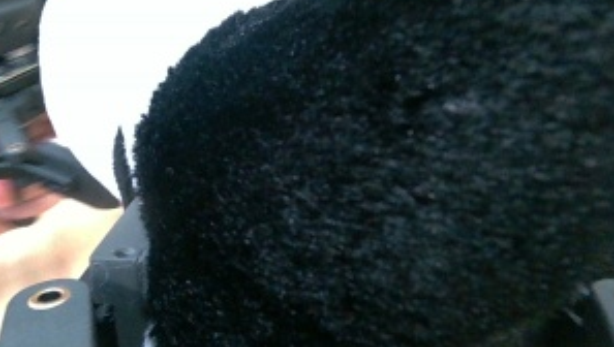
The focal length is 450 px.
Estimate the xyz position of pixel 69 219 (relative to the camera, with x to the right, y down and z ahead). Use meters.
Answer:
(-0.200, 0.039, 0.364)

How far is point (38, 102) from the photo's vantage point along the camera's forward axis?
9.29 inches

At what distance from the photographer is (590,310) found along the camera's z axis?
7.1 centimetres

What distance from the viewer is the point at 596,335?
6.8cm

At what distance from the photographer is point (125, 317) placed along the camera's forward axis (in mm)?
70

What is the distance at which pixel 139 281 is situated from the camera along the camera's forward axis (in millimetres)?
69

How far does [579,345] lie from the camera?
0.238 ft

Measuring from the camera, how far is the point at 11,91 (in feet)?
0.71

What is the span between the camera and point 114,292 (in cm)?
6.9

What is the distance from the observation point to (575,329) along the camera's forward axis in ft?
0.24

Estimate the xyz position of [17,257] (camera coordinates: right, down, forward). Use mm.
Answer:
(-235, 68, 346)

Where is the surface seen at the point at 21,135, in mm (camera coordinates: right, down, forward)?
(-129, -17, 195)
